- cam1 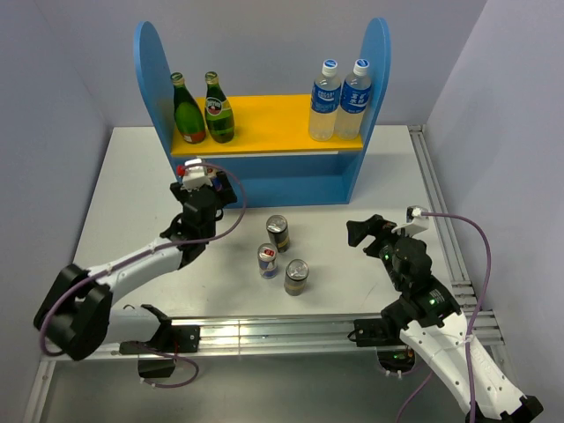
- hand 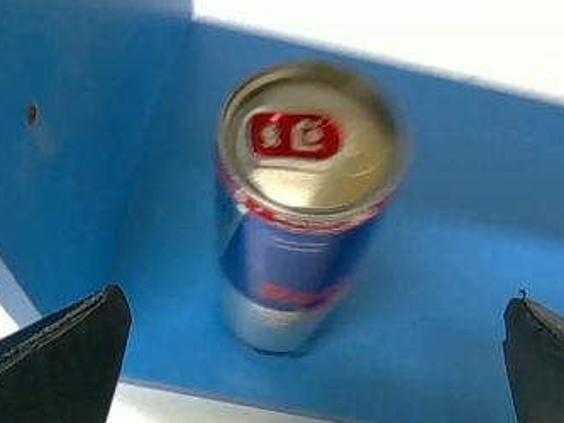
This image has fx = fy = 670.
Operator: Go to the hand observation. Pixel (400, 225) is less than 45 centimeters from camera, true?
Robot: yes
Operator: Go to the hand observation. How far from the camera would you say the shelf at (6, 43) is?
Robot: 15.8 centimeters
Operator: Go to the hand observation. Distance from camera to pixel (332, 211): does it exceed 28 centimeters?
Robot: no
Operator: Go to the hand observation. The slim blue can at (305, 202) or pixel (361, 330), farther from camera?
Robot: pixel (361, 330)
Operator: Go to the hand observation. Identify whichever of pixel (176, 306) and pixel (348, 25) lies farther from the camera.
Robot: pixel (348, 25)
